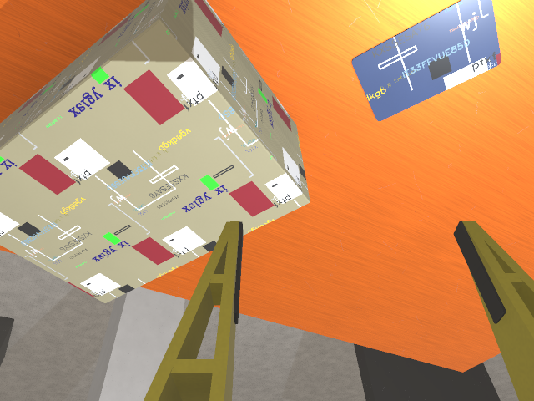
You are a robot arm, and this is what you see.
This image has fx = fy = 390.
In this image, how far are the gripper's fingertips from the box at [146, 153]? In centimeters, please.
12.3 centimetres

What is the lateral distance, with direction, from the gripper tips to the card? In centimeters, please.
8.2 centimetres to the right

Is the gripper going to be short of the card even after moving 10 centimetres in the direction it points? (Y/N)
Y

